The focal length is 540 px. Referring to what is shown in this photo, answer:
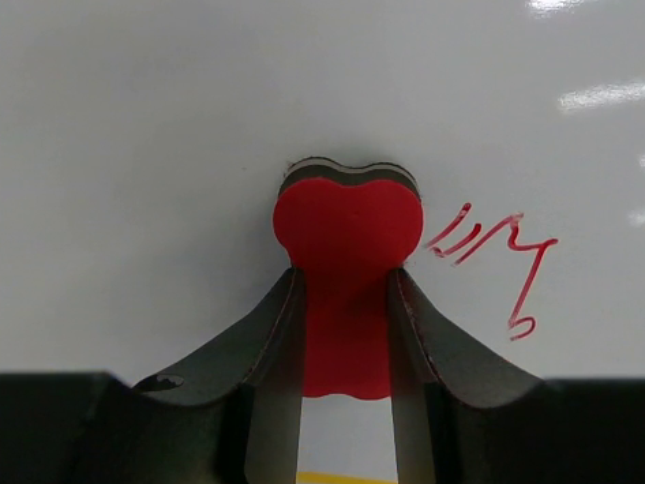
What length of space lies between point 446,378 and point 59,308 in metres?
0.163

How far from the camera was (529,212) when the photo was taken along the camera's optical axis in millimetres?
147

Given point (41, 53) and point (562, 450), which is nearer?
point (562, 450)

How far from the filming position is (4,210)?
0.593ft

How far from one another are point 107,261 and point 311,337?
0.079 meters

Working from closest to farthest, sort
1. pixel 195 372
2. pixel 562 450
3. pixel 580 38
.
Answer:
pixel 562 450
pixel 195 372
pixel 580 38

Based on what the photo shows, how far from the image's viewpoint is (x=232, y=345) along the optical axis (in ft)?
0.306

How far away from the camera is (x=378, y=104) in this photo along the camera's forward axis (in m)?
0.141

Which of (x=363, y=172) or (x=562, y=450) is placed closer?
(x=562, y=450)

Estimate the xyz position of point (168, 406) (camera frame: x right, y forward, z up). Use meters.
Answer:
(-0.012, 0.044, -0.013)

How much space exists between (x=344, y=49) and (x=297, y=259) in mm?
55

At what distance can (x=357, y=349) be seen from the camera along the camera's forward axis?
0.490 ft

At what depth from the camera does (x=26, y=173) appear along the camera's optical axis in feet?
0.566

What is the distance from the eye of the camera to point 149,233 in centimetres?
17.4

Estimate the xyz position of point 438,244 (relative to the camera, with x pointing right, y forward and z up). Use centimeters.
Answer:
(3.4, 15.7, -0.1)

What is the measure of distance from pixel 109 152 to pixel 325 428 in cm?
12.4

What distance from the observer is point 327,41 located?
0.447 ft

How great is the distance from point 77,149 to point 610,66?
0.151 meters

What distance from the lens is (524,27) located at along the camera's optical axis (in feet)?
0.412

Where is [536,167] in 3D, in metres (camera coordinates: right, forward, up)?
(0.058, 0.141, 0.020)

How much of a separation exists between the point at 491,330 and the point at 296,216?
78 mm

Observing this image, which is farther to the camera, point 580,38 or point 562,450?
point 580,38

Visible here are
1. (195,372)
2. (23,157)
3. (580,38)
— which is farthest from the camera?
(23,157)
